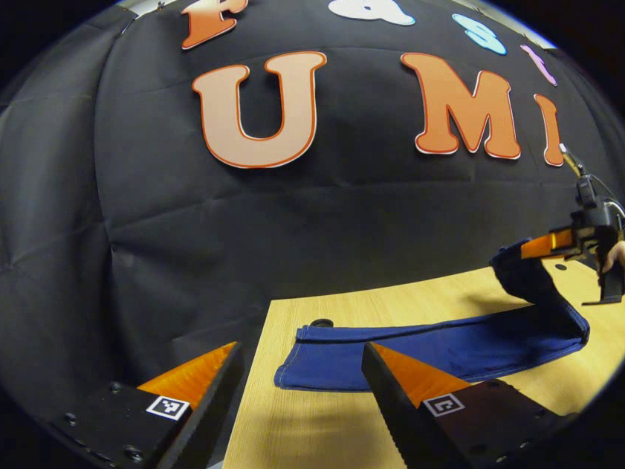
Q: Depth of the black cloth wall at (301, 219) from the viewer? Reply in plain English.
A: That's 586 millimeters.
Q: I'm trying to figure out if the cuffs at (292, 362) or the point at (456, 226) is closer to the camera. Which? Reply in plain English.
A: the cuffs at (292, 362)
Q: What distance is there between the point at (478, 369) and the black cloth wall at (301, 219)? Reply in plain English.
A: Roughly 545 millimeters.
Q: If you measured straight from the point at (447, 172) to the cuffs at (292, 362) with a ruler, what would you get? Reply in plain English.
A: Somewhere around 600 millimeters.
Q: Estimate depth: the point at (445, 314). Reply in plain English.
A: 490 millimeters from the camera.
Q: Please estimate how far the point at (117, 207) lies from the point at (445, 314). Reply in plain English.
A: Around 893 millimeters.
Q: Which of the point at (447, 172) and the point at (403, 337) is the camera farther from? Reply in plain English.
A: That would be the point at (447, 172).
